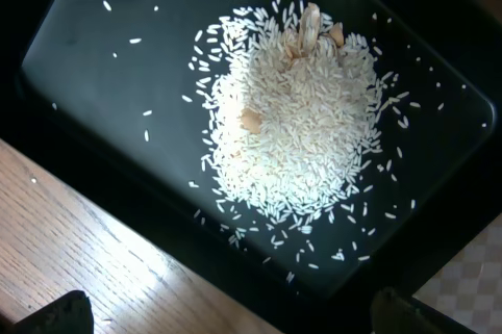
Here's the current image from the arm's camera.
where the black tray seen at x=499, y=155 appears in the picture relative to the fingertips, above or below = above
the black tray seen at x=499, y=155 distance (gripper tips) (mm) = 189
